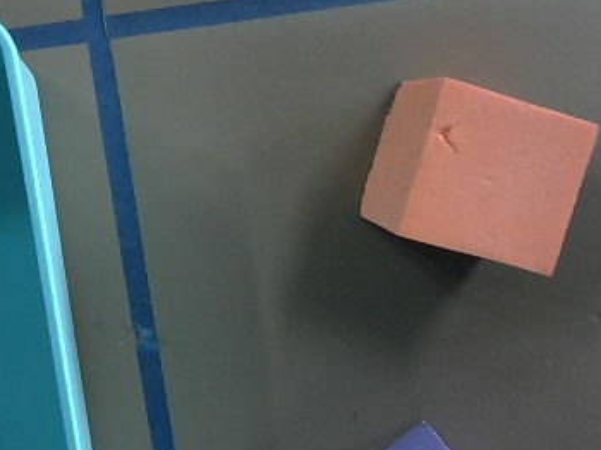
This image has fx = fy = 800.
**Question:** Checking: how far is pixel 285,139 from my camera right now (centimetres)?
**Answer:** Somewhere near 35.3 centimetres.

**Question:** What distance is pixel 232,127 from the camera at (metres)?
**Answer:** Maybe 0.347 metres.

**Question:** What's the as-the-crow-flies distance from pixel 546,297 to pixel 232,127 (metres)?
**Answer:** About 0.167 metres, straight-line.

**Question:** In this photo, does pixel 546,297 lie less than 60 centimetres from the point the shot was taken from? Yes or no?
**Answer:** yes

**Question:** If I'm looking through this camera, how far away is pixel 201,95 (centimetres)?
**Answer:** Depth: 34.3 centimetres.

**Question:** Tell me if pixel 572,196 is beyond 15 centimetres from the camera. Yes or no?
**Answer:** yes

